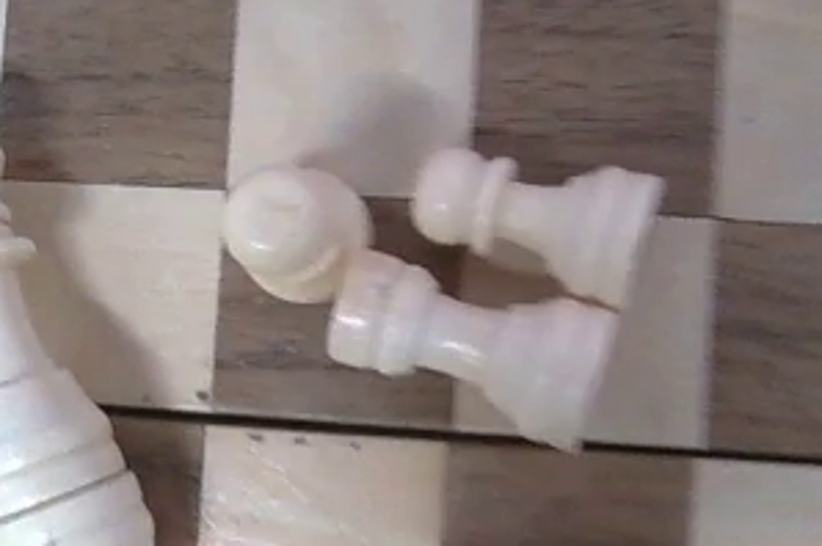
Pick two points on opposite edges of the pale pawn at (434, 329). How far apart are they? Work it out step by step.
True span ≈ 3.1 cm
Opposite edges: (340, 298), (599, 384)
Span in pixels = √((599 − 340)² + (384 − 298)²) = 273 px
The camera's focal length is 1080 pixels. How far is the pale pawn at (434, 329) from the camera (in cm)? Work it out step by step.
Depth = focal length × true span ÷ span in pixels = 1080 × 3.1 ÷ 273 = 12.3 cm
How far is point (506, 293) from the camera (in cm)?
13.4
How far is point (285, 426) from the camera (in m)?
0.137
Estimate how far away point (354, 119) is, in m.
0.136
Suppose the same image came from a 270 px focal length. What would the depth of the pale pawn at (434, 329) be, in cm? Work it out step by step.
Depth = focal length × true span ÷ span in pixels = 270 × 3.1 ÷ 273 = 3.1 cm
